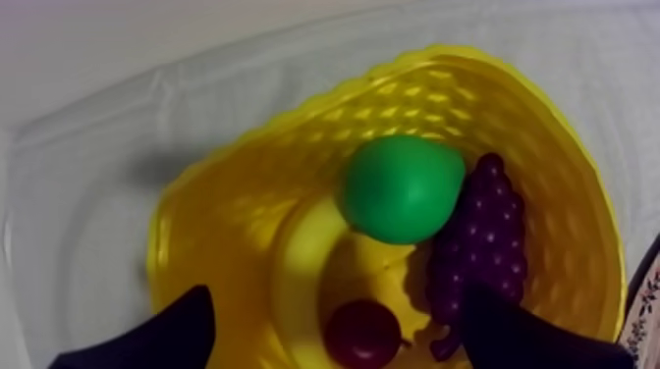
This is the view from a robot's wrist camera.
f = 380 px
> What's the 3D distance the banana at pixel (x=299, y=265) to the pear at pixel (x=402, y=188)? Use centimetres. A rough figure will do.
approximately 9 cm
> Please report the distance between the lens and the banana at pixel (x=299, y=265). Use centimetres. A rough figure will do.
approximately 24 cm
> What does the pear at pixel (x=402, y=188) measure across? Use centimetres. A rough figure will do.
approximately 7 cm
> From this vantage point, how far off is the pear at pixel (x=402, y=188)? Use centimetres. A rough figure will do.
approximately 21 cm
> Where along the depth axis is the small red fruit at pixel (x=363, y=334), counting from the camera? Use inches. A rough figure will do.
approximately 9 in
